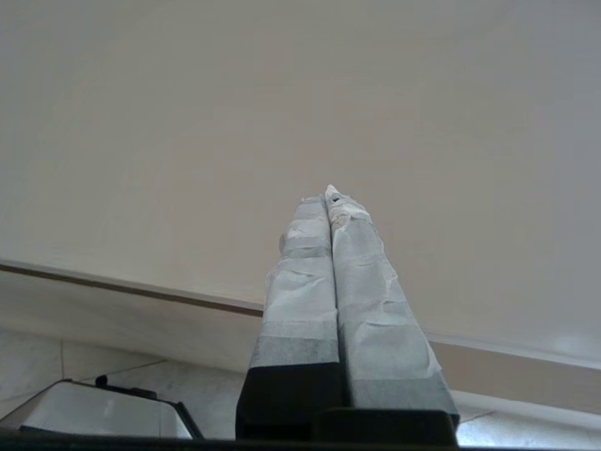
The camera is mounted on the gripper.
[request] The surface at x=56, y=89 is less than 120 millimetres from camera, true?
[reply] No.
[request] The surface at x=79, y=100 — depth (millimetres)? Number only.
[reply] 249
[request] Work out how far the surface at x=154, y=218 is from the camera's viewpoint. Use millimetres. Number only.
[reply] 228
[request] Please compute the straight-line distance between the surface at x=79, y=100 and the surface at x=154, y=218. Use millimetres. Number only.
[reply] 95
[request] Estimate depth: the surface at x=183, y=128. Use millimetres. Number only.
[reply] 245
[request] Give me the direct distance from the surface at x=476, y=97 to the surface at x=56, y=89. Use millimetres. Number only.
[reply] 265
[request] Check whether the distance from the camera to the surface at x=476, y=97 is below 400 millimetres.
[reply] Yes.
[request] What depth does the camera see the surface at x=105, y=205 at (millimetres)? Number only.
[reply] 230
